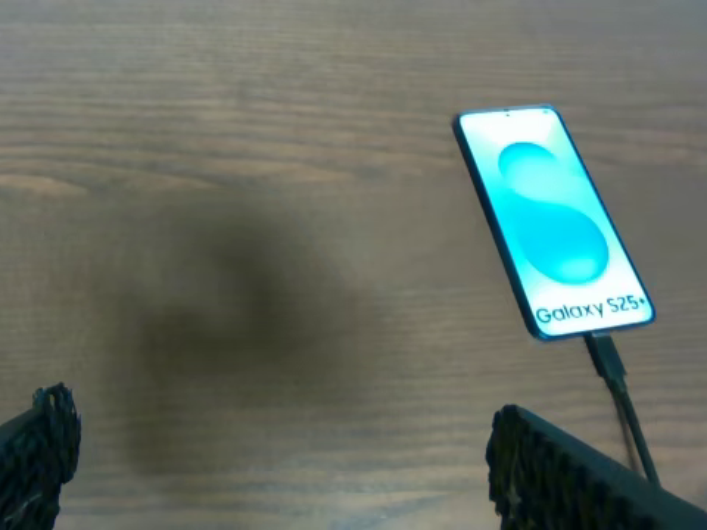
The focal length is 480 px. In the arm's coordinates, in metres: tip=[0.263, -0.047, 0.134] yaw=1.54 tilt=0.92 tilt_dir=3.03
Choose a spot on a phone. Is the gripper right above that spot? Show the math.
Phone: at (579, 289)
Where the gripper would land: (249, 472)
Error right in the picture ≈ 0.186 m
Error up in the picture ≈ 0.098 m
Picture right, in the arm's axes = (cos(yaw), sin(yaw)) = (cos(1.54), sin(1.54)) = (0.031, 1.000)
Picture up, in the arm's axes = (-sin(yaw), cos(yaw)) = (-1.000, 0.031)
Move = error right · picture right + error up · picture up = 0.186 · (0.031, 1.000) + 0.098 · (-1.000, 0.031) = (-0.092, 0.189) m
Target = tip + move = (0.263, -0.047) + (-0.092, 0.189) = (0.171, 0.142) m
Distance to move = √((-0.092)² + 0.189²) = 0.210 m
Lined up (within 0.02 m)? 0.210 ≥ 0.02, so no
